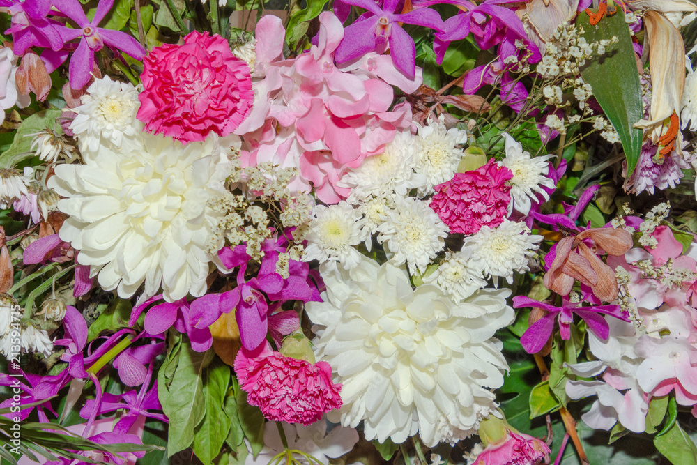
the pink carnation near (194, 89) width estimate = 60 millimeters.
camera-to-purple orchid near (566, 320) distance = 360 millimeters.
the white chrysanthemum near (409, 353) width (real) = 127 millimeters.
the white chrysanthemum near (409, 353) depth (from camera) = 348 millimeters.
